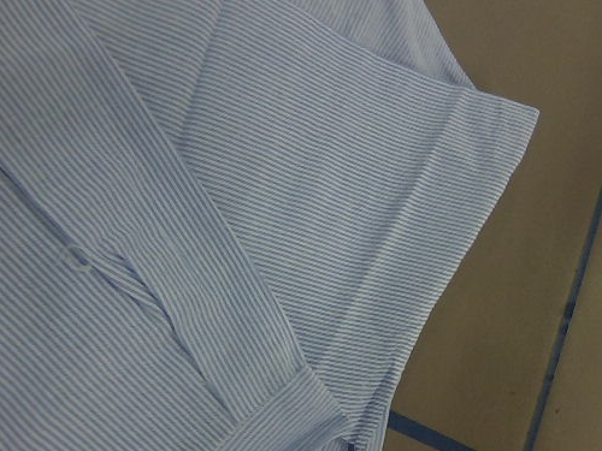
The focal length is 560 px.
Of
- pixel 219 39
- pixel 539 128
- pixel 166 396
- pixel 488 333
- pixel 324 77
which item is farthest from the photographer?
pixel 539 128

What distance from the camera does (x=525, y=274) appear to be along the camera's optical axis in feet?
1.29

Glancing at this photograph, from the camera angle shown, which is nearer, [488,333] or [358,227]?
[358,227]

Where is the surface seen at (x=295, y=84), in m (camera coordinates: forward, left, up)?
(0.290, 0.003, 0.072)

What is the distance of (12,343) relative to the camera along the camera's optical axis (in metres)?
0.21

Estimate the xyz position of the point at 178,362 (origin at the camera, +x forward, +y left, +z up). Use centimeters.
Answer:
(24.7, 5.4, -6.1)

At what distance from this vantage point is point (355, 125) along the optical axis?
307 millimetres

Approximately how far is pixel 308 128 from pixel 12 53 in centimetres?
13.7

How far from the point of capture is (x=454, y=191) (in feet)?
1.05

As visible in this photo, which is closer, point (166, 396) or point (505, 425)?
point (166, 396)

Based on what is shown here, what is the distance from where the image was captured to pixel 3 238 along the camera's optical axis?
0.22 meters

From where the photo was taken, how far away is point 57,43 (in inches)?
9.03

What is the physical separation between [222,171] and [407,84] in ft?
0.41

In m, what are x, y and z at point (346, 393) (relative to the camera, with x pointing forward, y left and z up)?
(0.295, -0.024, -0.090)

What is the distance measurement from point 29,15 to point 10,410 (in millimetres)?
153

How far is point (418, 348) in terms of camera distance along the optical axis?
0.33m

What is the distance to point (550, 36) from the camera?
0.42 meters

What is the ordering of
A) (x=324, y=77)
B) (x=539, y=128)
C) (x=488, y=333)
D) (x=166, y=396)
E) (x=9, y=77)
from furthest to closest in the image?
1. (x=539, y=128)
2. (x=488, y=333)
3. (x=324, y=77)
4. (x=166, y=396)
5. (x=9, y=77)

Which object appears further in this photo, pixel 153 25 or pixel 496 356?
pixel 496 356

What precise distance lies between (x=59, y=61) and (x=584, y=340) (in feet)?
1.33

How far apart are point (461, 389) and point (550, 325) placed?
10.1 centimetres

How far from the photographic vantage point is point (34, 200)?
22.1 cm

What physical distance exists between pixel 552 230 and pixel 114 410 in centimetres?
32.6
